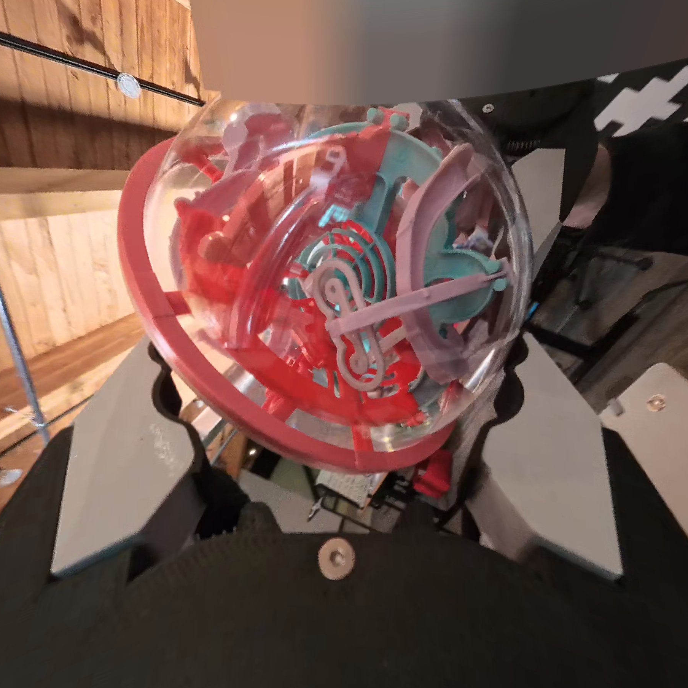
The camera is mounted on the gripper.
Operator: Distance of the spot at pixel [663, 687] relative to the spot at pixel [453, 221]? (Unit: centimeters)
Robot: 10.0
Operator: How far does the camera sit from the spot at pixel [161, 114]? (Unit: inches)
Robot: 94.5
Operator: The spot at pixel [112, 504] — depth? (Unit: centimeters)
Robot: 6.0
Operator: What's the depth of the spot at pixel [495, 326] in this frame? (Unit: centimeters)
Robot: 10.2
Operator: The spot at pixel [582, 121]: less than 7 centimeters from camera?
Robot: No
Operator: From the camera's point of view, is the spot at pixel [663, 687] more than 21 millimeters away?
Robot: Yes
